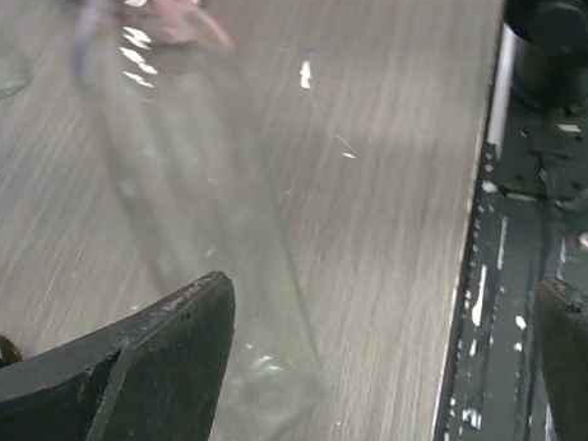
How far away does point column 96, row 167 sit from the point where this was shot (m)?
0.464m.
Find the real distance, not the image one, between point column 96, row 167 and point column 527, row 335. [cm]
34.7cm.
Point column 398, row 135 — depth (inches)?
16.5in.
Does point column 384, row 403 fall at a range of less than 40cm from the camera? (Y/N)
Y.
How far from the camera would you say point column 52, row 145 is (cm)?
48.2cm.
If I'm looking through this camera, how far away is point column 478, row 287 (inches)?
13.8in.
